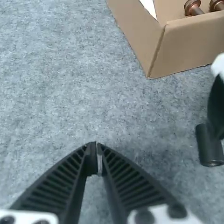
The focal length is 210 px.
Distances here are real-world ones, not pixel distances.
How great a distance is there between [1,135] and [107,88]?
107 mm

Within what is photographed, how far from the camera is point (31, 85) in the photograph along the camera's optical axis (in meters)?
0.21

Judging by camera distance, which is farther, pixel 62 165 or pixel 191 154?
pixel 191 154

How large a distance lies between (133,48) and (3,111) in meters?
0.15

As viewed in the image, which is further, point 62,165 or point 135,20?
point 135,20

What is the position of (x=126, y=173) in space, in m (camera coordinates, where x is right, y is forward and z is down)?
(0.007, 0.098, 0.029)

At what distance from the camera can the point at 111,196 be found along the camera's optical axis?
0.298ft

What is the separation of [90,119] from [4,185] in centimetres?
8.8

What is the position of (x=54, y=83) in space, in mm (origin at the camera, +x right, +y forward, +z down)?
(-59, 212, -28)

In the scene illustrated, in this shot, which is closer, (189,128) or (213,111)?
(213,111)

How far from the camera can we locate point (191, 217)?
7.3 cm

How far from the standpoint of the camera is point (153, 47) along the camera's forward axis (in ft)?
0.61

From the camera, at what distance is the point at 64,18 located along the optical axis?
255 mm

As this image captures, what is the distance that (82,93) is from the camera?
208 mm

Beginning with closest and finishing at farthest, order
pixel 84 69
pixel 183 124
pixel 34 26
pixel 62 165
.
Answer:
pixel 62 165 < pixel 183 124 < pixel 84 69 < pixel 34 26

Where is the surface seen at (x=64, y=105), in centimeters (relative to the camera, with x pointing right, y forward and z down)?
(-4.5, 20.1, -0.6)

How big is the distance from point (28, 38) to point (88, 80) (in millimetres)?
91

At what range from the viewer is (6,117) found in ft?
0.63

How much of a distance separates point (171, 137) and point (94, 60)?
0.375 ft

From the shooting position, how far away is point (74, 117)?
0.643 feet

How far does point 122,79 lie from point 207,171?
0.12 metres

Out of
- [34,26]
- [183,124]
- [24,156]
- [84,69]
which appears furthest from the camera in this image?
[34,26]

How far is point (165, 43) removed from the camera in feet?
0.58
